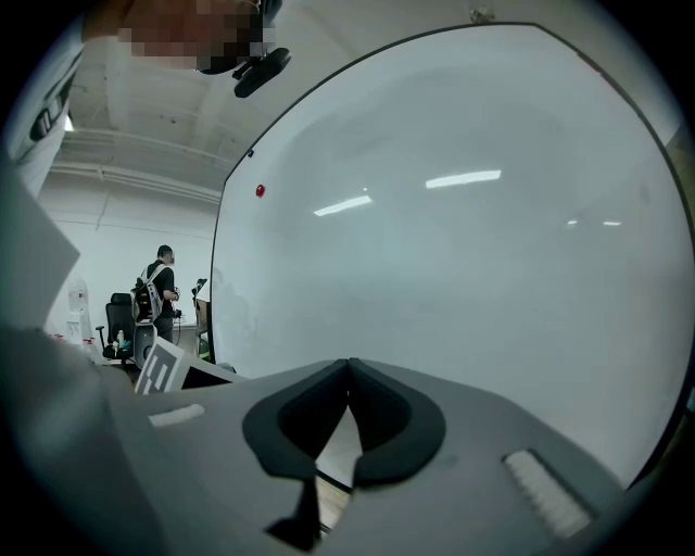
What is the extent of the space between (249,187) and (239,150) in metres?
3.058

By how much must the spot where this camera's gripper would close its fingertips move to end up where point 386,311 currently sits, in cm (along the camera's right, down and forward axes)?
(4.5, -1.7, 5.3)

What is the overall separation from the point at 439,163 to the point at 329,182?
0.474 feet

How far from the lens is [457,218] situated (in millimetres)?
127

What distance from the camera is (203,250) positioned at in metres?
2.228

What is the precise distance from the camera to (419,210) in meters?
0.146

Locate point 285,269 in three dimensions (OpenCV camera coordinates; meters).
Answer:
(-0.101, -0.009, 0.255)

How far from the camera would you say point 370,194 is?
17.7 centimetres

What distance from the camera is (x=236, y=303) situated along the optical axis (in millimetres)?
373

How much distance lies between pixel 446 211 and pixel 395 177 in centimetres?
6.9

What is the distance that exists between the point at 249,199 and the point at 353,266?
0.387 m

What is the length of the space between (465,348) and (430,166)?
177 mm

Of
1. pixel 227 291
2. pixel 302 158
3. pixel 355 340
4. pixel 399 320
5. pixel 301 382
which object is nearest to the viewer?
pixel 301 382

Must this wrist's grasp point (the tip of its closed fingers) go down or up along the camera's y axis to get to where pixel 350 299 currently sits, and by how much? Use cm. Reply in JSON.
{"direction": "up", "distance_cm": 2.6}

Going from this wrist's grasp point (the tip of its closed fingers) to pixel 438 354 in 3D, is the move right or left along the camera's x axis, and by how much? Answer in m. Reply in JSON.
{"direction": "right", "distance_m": 0.088}

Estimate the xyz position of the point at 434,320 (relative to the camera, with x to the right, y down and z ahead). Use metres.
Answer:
(0.077, 0.041, 0.133)

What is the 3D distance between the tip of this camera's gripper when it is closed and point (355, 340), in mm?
74

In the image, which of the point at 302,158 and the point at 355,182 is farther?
the point at 302,158

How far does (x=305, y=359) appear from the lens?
21.8 centimetres

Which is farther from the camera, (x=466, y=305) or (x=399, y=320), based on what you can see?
(x=399, y=320)

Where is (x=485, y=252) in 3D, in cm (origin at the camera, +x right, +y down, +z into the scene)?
(11.6, -1.9, 11.3)

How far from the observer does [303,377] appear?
0.077m

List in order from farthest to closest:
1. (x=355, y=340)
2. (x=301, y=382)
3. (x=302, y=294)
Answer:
(x=302, y=294), (x=355, y=340), (x=301, y=382)

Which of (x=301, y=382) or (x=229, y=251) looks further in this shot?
(x=229, y=251)

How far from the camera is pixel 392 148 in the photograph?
0.165m

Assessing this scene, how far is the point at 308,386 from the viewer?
68 millimetres
